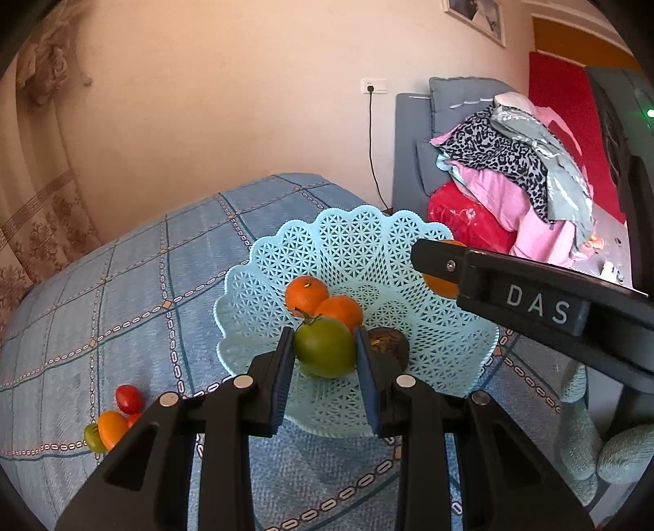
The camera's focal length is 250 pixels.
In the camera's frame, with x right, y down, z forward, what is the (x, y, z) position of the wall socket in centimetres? (31.0, -103.3, 109.0)
